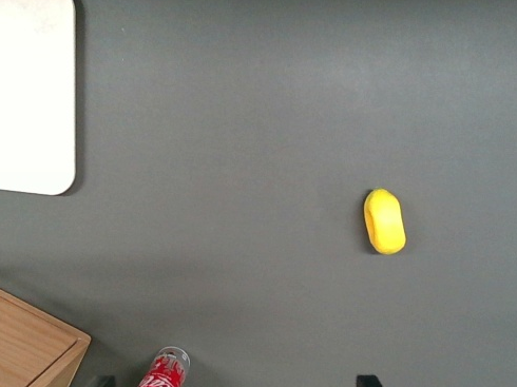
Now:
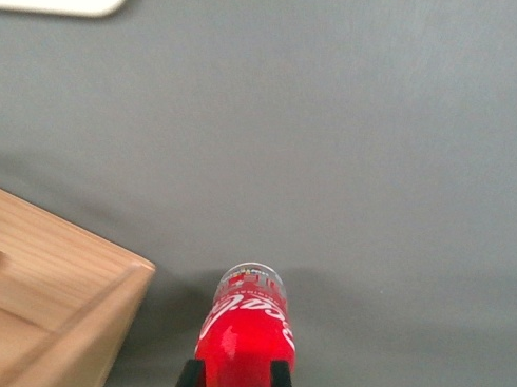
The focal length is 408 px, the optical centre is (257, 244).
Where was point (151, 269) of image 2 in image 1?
[88, 343]
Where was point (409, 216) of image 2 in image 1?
[254, 314]
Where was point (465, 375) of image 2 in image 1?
out of view
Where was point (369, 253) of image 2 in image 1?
[229, 336]
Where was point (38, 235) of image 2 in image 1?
[16, 326]
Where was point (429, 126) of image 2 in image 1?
[263, 260]
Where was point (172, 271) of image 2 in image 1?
[104, 341]
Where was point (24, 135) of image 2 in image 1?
[12, 257]
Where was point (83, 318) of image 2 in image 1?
[32, 386]
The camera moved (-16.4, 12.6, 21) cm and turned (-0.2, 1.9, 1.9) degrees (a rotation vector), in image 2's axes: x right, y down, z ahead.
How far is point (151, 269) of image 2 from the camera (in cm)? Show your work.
Same point in image 1: (88, 343)
Lens distortion: small
Without the rotation = (88, 343) rotated by (0.2, -1.9, -1.9) degrees = (76, 349)
Shift in y = 349 - 269 = 80 px
Pixels from centre = 349 - 244 = 105 px
Depth = (focal length * move down - pixels from centre * move ahead) / shift = (408 * 12.6 - 105 * 21) / 80 = (5140.8 - 2205) / 80 = 2935.8 / 80 = 36.7 cm
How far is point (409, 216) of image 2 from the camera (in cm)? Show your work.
Same point in image 1: (254, 314)
Lens distortion: small
Without the rotation = (254, 314) rotated by (0.2, -1.9, -1.9) degrees = (243, 313)
Shift in x = 243 - 409 = -166 px
Pixels from centre = 243 - 257 = -14 px
Depth = (focal length * move right - pixels from centre * move ahead) / shift = (408 * (-16.4) - (-14) * 21) / (-166) = (-6691.2 - (-294)) / (-166) = -6397.2 / (-166) = 38.5 cm
